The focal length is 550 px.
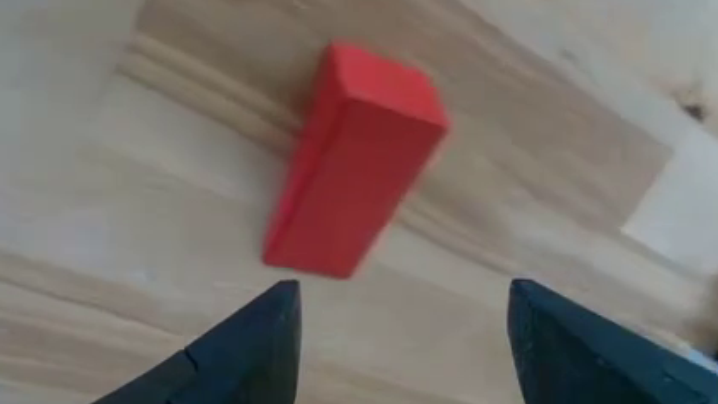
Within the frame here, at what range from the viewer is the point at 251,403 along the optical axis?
72 mm

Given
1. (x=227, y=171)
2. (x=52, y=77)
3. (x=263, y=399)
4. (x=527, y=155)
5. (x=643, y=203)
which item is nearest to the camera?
(x=263, y=399)

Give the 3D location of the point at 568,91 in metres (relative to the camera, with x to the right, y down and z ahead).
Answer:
(0.068, -0.036, 0.179)

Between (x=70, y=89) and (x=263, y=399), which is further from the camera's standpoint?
(x=70, y=89)

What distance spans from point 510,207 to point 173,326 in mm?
114

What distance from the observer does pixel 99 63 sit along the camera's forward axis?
13.4 centimetres

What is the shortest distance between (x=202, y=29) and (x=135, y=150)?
36 millimetres

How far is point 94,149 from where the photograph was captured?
140 millimetres

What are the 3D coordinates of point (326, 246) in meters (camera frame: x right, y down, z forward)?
(-0.009, 0.013, 0.161)

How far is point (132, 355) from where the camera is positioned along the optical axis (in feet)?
0.532

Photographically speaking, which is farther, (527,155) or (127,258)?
(527,155)

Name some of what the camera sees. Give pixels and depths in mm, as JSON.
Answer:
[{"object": "red block", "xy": [350, 155], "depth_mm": 141}]

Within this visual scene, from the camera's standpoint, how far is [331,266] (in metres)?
0.166

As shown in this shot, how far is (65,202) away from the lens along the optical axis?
14.2 cm

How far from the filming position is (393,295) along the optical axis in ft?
0.605

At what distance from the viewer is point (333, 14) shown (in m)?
0.148

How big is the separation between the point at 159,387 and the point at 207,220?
0.313 feet

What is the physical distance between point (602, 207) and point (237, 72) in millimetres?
137
